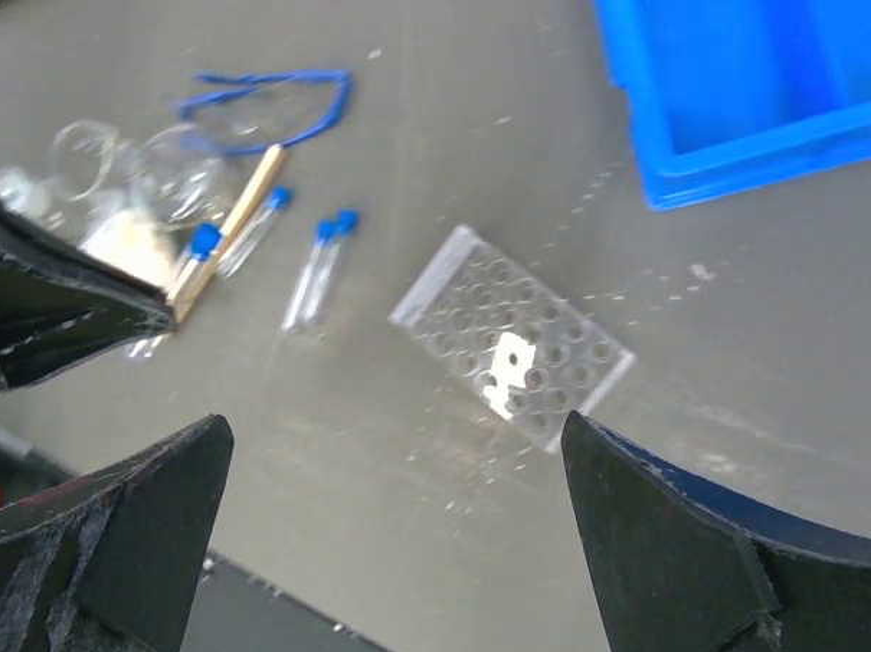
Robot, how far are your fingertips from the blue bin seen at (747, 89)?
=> I'd put it at 32.4 centimeters.
